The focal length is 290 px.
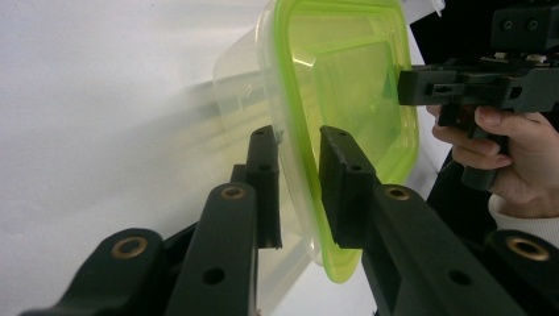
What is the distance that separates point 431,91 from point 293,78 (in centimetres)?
13.9

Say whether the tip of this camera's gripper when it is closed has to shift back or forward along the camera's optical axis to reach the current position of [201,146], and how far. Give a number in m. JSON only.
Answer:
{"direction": "forward", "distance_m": 0.024}

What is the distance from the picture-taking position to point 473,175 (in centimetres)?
26.5

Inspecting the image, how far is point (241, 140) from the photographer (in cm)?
14.2

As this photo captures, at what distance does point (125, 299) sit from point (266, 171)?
0.148 feet

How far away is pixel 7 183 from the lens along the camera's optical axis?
0.08 meters

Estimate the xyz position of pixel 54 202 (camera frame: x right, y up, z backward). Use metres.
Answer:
(-0.071, -0.014, -0.089)

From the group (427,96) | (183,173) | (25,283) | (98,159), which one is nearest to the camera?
(25,283)

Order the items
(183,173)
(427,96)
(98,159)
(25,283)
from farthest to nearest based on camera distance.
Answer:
1. (427,96)
2. (183,173)
3. (98,159)
4. (25,283)

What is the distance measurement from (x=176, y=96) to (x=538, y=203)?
330 mm

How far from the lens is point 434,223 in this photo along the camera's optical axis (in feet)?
0.20

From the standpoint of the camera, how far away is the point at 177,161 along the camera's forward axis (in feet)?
0.40

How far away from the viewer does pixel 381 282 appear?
7.0 cm

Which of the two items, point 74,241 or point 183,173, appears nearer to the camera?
point 74,241

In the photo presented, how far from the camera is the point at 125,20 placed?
121 mm

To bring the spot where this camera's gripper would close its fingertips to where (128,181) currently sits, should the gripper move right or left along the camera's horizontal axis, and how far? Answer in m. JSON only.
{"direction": "left", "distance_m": 0.061}

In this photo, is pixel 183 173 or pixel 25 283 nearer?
pixel 25 283

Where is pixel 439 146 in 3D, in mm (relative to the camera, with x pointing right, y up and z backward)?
(234, 17, -417)

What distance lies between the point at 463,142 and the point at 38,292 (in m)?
0.29

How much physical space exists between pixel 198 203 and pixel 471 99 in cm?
19.7

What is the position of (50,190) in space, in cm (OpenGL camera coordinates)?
(-7.2, -1.0, -8.9)

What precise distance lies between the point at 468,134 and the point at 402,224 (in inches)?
8.66

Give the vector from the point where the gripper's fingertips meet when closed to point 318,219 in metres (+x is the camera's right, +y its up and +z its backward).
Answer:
(0.010, -0.028, -0.001)

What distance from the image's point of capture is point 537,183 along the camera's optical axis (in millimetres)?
257

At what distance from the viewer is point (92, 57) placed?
108mm

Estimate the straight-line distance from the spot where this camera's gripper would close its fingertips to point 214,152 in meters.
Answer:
0.05
